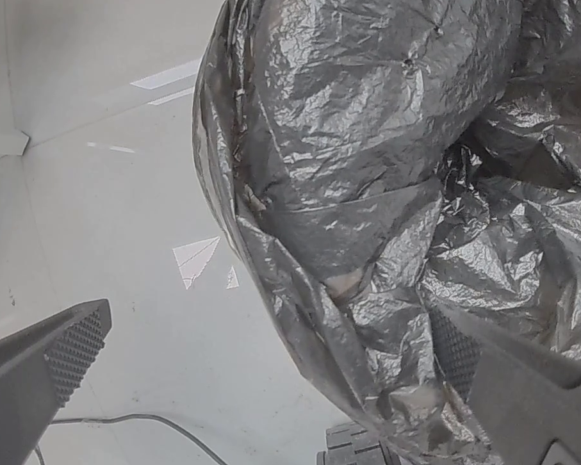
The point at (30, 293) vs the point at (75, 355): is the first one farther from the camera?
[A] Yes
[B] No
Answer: A
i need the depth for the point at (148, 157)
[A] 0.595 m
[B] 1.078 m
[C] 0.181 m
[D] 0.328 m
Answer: D
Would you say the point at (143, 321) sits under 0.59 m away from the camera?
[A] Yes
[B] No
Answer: A
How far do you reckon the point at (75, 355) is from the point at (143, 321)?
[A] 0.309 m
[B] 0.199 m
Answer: A
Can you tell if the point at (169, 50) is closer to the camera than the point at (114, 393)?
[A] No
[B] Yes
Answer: B
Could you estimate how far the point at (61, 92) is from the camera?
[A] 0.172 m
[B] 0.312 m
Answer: B
